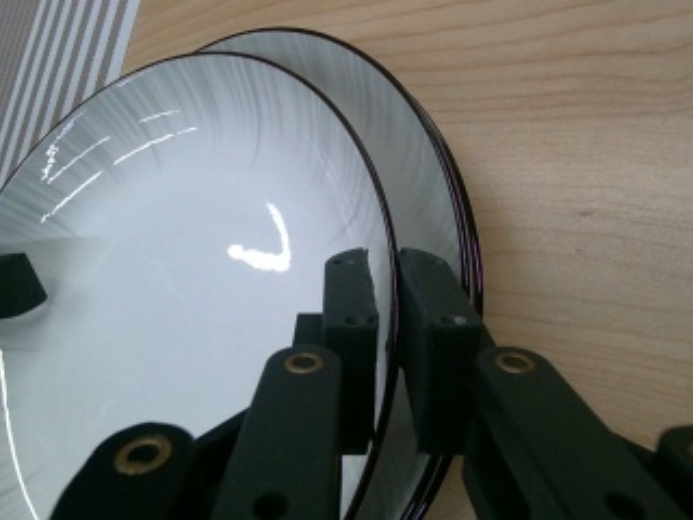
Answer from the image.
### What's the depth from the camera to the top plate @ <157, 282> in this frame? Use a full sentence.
From where the picture was taken, the top plate @ <157, 282> is about 18.4 centimetres away.

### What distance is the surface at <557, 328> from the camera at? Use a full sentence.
The distance between the lens and the surface at <557, 328> is 12.3 centimetres.

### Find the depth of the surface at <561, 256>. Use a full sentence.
As far as I can tell, the surface at <561, 256> is 12.6 centimetres from the camera.

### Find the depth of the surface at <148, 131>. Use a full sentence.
The distance from the camera to the surface at <148, 131> is 17.3 centimetres.

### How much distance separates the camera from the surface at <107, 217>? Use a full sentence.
The surface at <107, 217> has a depth from the camera of 19.1 centimetres.

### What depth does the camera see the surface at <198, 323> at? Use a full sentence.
The z-distance from the camera to the surface at <198, 323> is 17.1 centimetres.

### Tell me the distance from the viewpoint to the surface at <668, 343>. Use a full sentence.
The surface at <668, 343> lies at roughly 10.9 centimetres from the camera.

